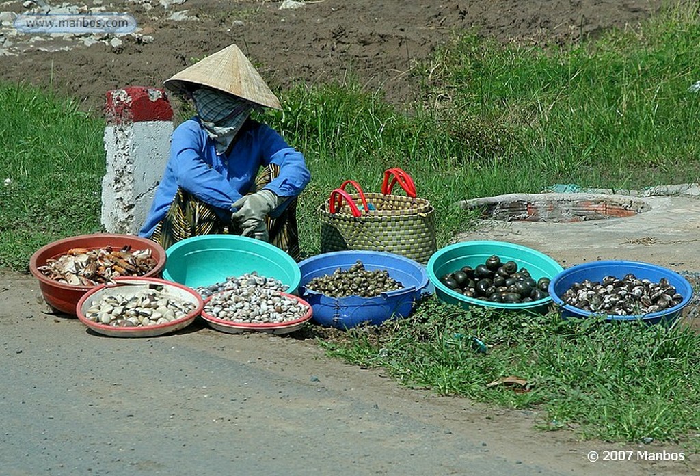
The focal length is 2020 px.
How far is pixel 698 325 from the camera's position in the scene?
11.0 m

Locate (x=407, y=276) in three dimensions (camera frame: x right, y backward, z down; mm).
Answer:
(326, -11539, 220)

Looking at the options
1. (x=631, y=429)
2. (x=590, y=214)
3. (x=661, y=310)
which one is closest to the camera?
(x=631, y=429)

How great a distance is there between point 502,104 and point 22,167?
740cm

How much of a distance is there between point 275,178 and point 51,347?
2278 mm

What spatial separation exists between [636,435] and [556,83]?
16.4 m

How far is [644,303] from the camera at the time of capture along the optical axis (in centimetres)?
1045

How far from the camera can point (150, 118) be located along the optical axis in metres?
14.2

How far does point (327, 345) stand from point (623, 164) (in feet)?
34.2

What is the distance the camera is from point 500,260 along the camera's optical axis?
1195 centimetres

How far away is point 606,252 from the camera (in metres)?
14.3

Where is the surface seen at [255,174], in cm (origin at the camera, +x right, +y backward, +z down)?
(-58, -1239, -39)

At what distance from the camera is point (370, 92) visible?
22422mm

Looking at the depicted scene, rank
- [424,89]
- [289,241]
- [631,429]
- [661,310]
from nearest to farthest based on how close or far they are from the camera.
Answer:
[631,429] < [661,310] < [289,241] < [424,89]

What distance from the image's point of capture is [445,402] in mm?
8906

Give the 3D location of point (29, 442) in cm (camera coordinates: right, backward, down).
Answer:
(-126, -794, 80)

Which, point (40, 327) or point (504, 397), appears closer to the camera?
point (504, 397)

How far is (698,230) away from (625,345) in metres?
6.23

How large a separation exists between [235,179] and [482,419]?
3.99 metres

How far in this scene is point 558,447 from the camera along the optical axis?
25.9 feet

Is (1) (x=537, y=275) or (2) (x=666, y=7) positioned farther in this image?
(2) (x=666, y=7)

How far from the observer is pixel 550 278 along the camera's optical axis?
37.7 ft

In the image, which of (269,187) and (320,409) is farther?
(269,187)
